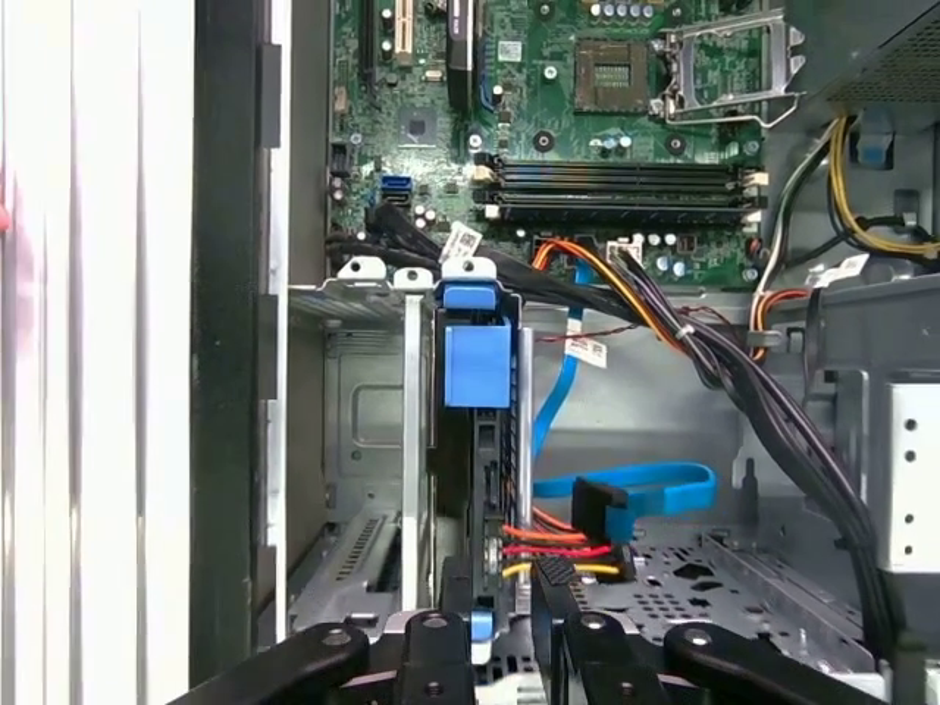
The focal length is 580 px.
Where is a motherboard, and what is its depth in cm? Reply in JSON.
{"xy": [497, 116], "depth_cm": 33.0}
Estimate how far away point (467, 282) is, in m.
0.188
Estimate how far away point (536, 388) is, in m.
0.348
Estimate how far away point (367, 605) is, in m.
0.210
